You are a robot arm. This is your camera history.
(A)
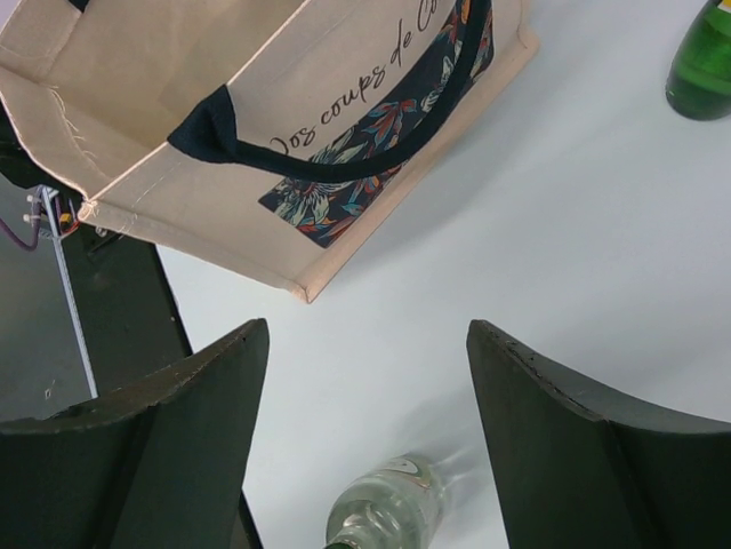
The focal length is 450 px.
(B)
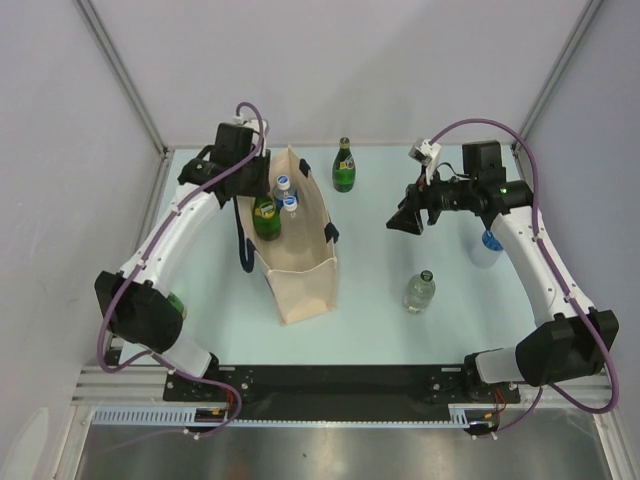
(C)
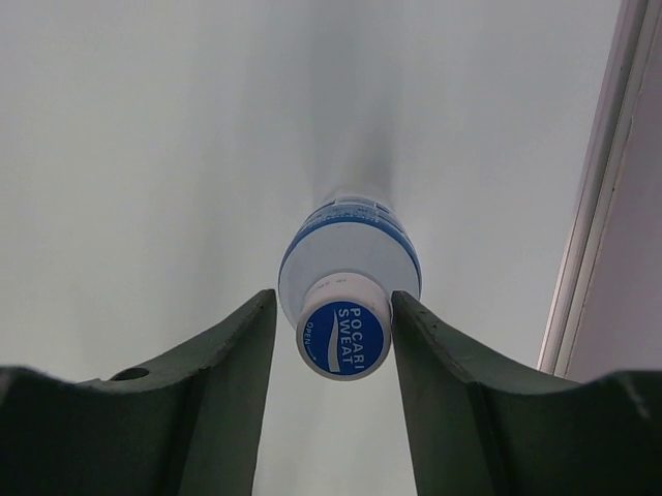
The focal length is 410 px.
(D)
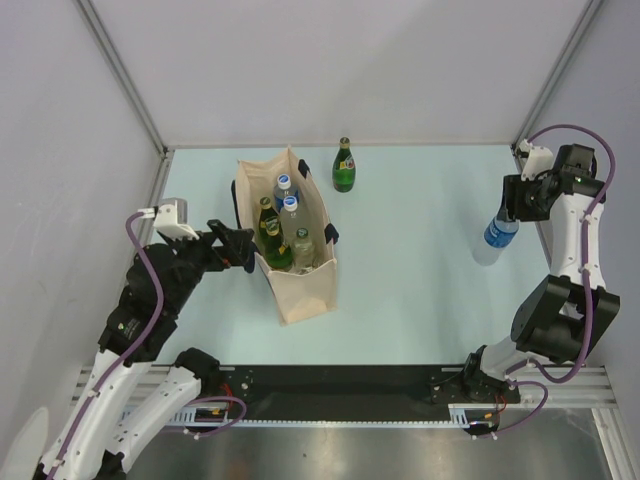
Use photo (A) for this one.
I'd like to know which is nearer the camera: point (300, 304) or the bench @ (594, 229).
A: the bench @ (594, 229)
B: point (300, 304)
A: the bench @ (594, 229)
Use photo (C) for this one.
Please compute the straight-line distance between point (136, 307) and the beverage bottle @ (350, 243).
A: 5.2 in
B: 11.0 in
B: 11.0 in
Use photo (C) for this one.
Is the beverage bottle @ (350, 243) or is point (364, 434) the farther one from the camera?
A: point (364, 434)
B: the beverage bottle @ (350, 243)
A: point (364, 434)
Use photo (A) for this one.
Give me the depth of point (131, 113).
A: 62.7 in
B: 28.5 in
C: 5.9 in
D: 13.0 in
D: 13.0 in
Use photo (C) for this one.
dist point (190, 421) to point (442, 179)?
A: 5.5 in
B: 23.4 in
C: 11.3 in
C: 11.3 in
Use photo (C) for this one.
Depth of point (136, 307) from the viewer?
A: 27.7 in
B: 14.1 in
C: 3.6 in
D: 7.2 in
B: 14.1 in
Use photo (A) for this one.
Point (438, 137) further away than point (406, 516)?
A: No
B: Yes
B: Yes
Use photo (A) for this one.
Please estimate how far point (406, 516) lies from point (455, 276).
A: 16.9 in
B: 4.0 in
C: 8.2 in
C: 8.2 in
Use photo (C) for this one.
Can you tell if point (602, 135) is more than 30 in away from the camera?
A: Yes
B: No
B: No
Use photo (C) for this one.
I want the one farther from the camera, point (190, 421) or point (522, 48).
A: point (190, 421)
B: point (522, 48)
B: point (522, 48)
